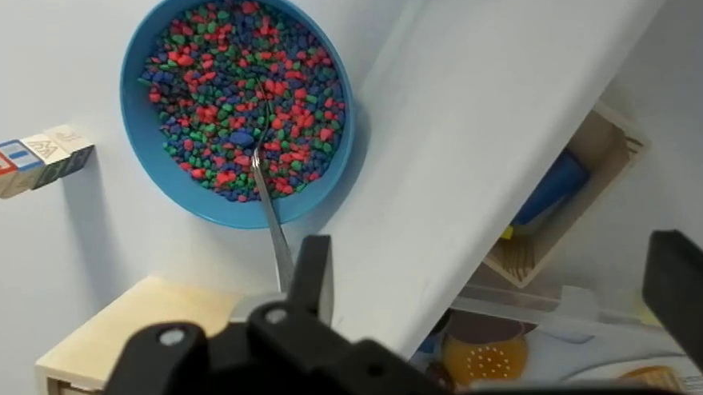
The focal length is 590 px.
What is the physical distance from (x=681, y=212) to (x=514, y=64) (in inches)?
8.82

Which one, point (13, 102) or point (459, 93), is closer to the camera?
point (459, 93)

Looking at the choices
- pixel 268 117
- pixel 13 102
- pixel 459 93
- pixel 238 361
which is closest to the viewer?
pixel 238 361

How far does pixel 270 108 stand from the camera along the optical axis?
1.450 feet

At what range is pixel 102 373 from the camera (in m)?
0.442

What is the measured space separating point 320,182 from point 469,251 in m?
0.183

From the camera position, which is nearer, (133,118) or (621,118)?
(621,118)

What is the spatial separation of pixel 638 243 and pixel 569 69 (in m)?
0.244

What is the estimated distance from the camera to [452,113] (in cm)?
33.6

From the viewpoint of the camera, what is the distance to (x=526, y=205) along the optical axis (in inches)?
16.35

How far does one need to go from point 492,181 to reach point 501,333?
0.235 m

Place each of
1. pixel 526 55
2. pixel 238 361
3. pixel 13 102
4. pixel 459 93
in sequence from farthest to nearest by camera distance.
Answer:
1. pixel 13 102
2. pixel 459 93
3. pixel 526 55
4. pixel 238 361

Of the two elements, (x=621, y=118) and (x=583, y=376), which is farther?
(x=583, y=376)

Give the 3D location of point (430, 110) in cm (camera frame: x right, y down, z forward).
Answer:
(5.0, -5.5, 36.4)

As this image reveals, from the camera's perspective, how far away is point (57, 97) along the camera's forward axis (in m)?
0.529

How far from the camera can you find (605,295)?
461 millimetres

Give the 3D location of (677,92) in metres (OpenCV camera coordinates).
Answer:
(0.228, -0.074, 0.398)

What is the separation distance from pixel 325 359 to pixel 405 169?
0.280m

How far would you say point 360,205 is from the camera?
41.9cm

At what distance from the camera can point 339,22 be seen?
442mm

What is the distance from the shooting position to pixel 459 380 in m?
0.509

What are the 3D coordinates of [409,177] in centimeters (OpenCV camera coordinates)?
(3.6, -1.2, 36.3)

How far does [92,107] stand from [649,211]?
0.467 m
